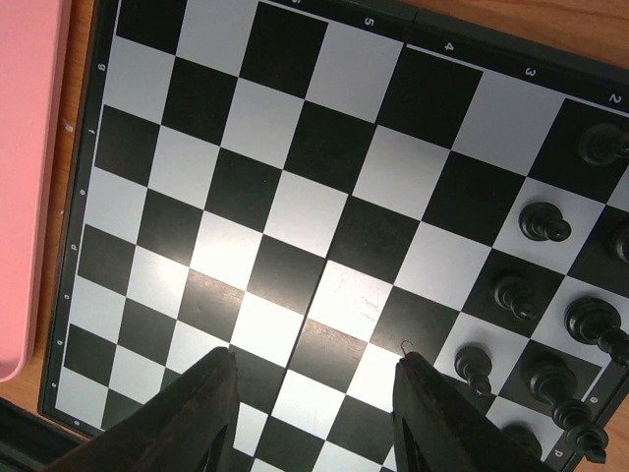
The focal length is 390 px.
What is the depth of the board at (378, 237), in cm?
18.6
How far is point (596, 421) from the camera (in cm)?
17.0
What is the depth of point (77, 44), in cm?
19.4
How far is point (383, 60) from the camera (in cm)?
15.5
